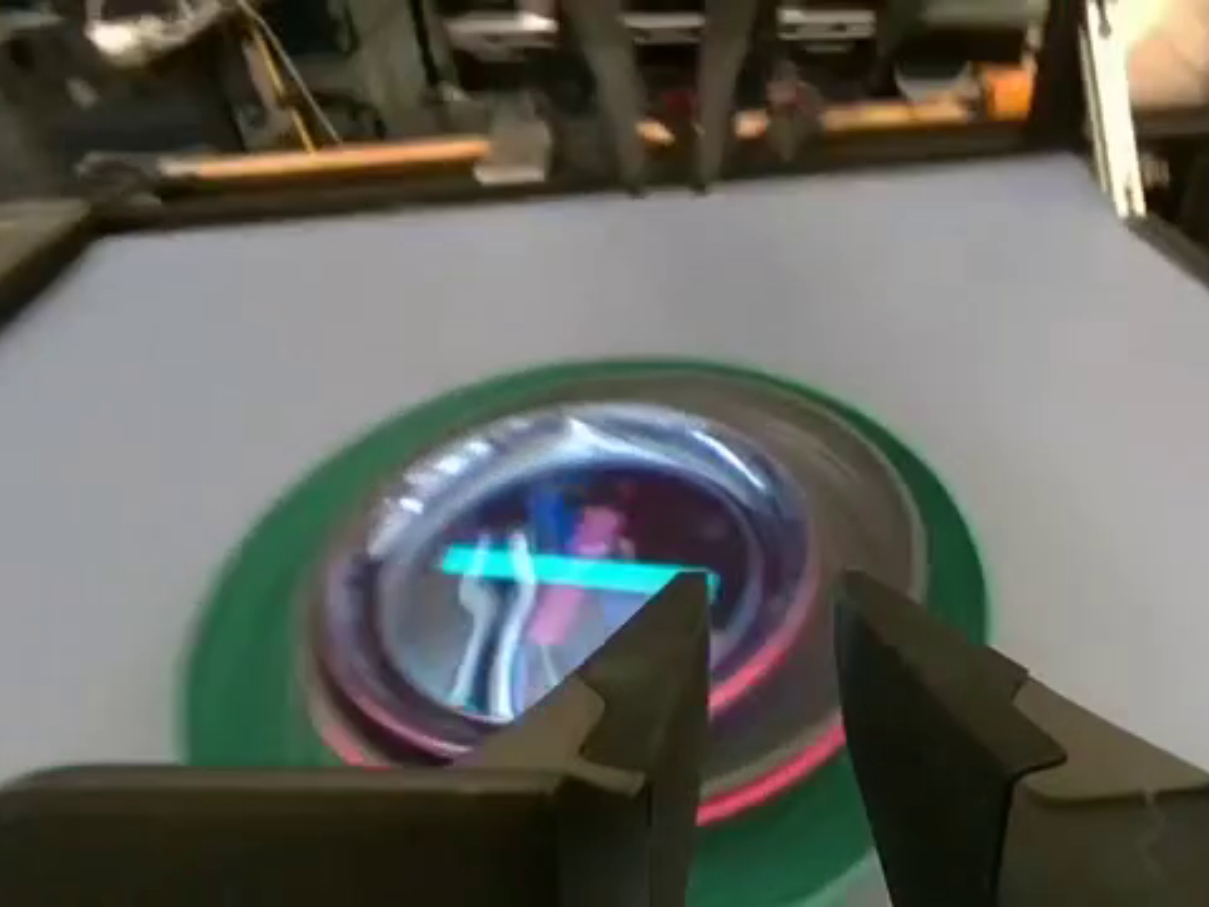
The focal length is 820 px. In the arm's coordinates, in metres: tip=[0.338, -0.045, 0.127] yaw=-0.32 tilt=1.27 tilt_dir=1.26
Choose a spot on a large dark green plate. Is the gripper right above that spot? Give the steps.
Large dark green plate: at (232, 658)
Spot straight below the gripper: below the image
Error right in the image ≈ -0.157 m
Error up in the image ≈ 0.087 m
Image right, in the arm's axes = (cos(yaw), sin(yaw)) = (cos(-0.32), sin(-0.32)) = (0.949, -0.315)
Image up, in the arm's axes = (-sin(yaw), cos(yaw)) = (0.315, 0.949)
Move = error right · image right + error up · image up = -0.157 · (0.949, -0.315) + 0.087 · (0.315, 0.949) = (-0.122, 0.132) m
Target = tip + move = (0.338, -0.045) + (-0.122, 0.132) = (0.216, 0.087) m
Distance to move = √((-0.122)² + 0.132²) = 0.180 m
Lined up (within 0.02 m)? 0.180 ≥ 0.02, so no
